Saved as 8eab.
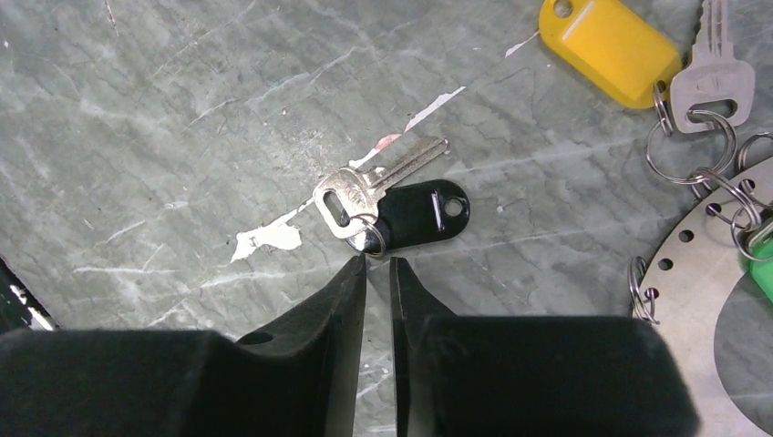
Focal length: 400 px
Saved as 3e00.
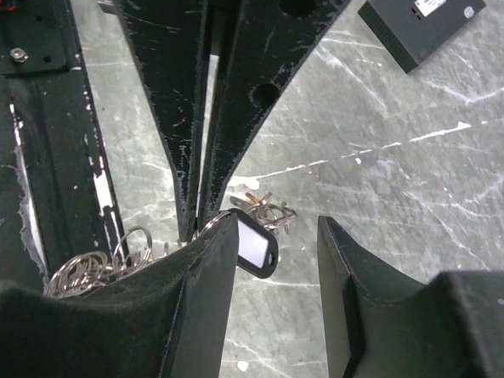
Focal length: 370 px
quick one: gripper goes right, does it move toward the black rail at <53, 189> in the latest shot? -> nope
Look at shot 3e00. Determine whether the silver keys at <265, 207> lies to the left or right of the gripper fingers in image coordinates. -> left
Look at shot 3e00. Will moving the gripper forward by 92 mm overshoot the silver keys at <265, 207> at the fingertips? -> nope
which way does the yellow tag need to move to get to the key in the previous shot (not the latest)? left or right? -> left
